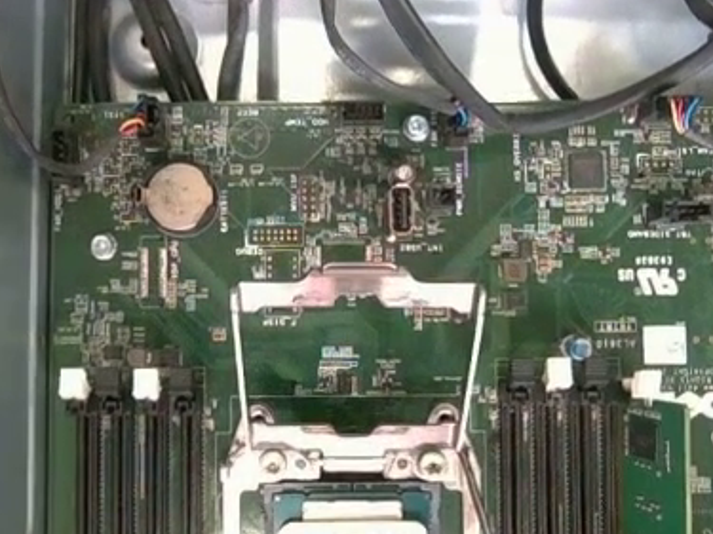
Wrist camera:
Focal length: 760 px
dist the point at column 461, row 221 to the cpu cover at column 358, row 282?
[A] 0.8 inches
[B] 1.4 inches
[B]
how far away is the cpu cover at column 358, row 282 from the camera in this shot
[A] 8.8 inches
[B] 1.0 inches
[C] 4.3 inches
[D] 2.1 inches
[A]
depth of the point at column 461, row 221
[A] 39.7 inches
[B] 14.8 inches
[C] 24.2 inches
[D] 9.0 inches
[D]
